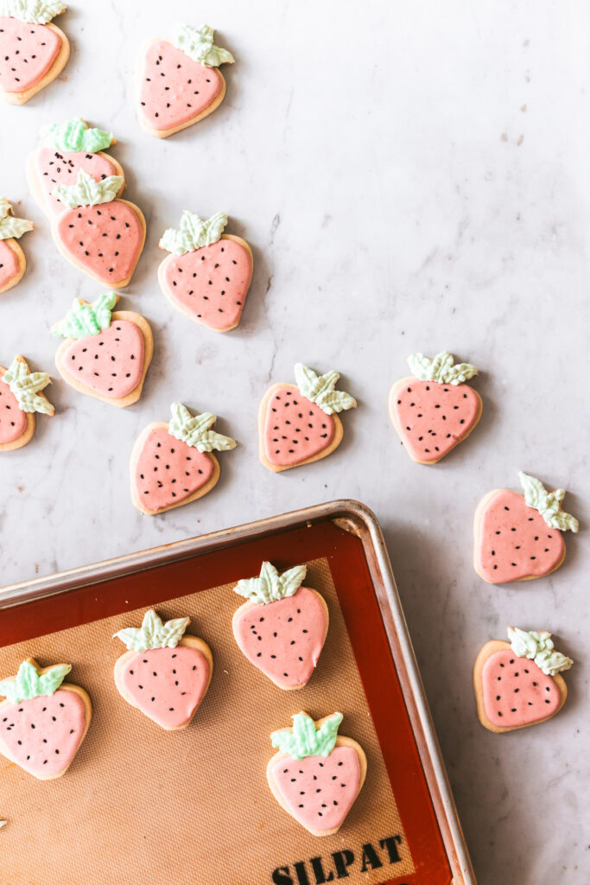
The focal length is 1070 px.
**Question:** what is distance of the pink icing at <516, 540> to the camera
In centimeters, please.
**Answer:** About 68.0 centimeters.

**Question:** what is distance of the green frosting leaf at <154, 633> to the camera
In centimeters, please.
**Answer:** About 63.9 centimeters.

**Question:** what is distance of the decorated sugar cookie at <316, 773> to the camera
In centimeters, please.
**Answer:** About 64.8 centimeters.

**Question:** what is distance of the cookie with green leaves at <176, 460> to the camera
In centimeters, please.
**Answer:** About 67.0 centimeters.

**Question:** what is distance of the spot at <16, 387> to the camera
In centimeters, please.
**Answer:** About 66.4 centimeters.

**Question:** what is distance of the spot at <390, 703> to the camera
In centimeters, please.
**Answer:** About 65.1 centimeters.

